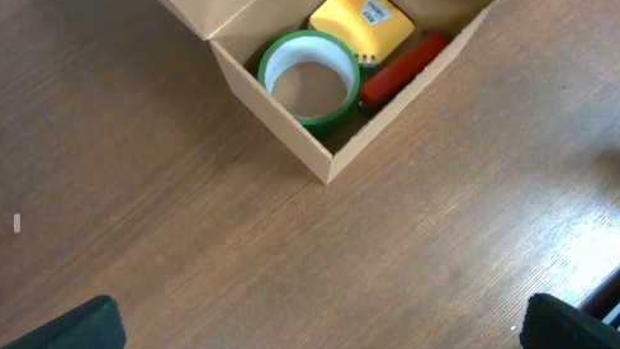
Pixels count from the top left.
Query: What is the distance between the camera and point (x=561, y=64)? Give it in millimeters. A rough figure will do. Answer in JSON.
Result: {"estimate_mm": 415}
Query: Taking point (x=231, y=70) as the closer one, how much farther is point (x=263, y=193)? Give it in millimeters. A rough figure will do. Answer in JSON.
Result: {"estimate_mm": 66}
Query: How far is point (x=198, y=260) from where the picture was taken? Give it in millimeters. A rough figure will do. Answer in JSON.
Result: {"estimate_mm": 382}
Query: What is the distance between the camera and point (x=588, y=141)? Give it in millimeters. A rough figure will do. Answer in JSON.
Result: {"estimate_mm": 398}
Query: I'd like the distance from the camera to point (x=77, y=258). Give it in millimeters. A rough figure will do. Answer in JSON.
Result: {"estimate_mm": 384}
Query: distance from camera to point (x=320, y=94)? Give it in millimeters. A rough figure will do. Answer in JSON.
Result: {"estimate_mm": 411}
